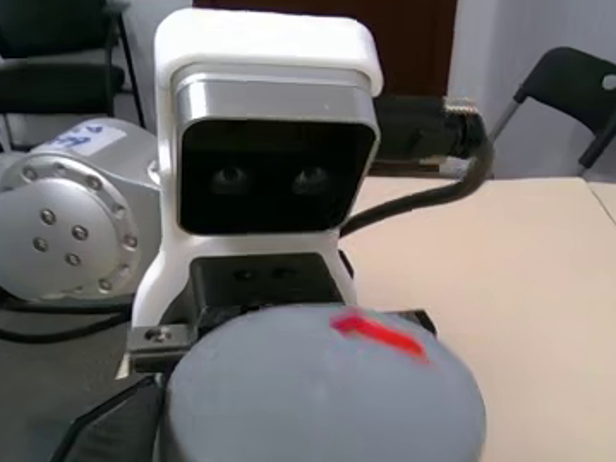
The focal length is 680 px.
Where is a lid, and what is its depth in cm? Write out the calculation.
Location: (328, 423)
Edge pixels: (174, 429), (484, 429)
Size in pixels = 484 − 174 = 310 px
True size ≈ 4.3 cm
Distance from the camera = focal length × true size / size in pixels = 680 × 4.3 / 310 = 9.4 cm
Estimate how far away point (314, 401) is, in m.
0.094
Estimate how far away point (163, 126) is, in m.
0.142
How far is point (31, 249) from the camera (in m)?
0.239
